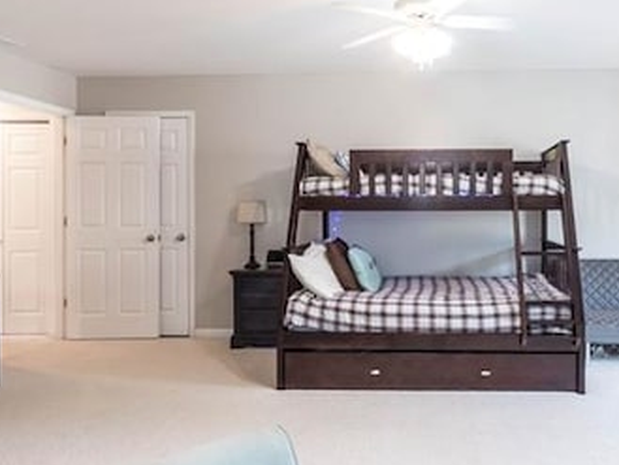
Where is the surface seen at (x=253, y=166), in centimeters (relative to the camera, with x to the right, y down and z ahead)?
(-48, -63, 533)

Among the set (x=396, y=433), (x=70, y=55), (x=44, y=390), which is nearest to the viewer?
(x=396, y=433)

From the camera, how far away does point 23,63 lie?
16.8ft

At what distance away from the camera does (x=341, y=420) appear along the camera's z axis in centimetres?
317

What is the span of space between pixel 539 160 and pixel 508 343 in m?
1.93

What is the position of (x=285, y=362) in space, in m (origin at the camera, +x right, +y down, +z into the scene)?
(-0.13, 0.87, 3.79)

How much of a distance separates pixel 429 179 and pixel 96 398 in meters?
2.60

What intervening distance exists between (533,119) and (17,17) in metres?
3.97

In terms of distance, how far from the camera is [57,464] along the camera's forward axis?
2.88 metres

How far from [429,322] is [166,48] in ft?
9.67

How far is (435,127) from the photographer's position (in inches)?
192

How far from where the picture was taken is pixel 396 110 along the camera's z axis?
196 inches

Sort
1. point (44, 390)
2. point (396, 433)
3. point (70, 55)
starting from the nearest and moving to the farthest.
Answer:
point (396, 433), point (44, 390), point (70, 55)

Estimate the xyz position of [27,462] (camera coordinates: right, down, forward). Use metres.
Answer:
(-1.28, 1.07, 2.93)

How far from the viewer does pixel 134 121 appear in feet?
17.9

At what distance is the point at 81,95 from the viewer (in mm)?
5737

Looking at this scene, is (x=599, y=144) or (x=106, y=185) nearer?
(x=599, y=144)

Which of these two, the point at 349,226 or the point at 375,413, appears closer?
the point at 375,413

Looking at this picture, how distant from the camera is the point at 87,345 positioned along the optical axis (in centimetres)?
533

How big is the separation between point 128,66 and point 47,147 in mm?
1253

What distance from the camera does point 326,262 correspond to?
165 inches

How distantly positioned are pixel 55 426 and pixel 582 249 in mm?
4076

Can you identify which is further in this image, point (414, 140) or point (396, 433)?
point (414, 140)
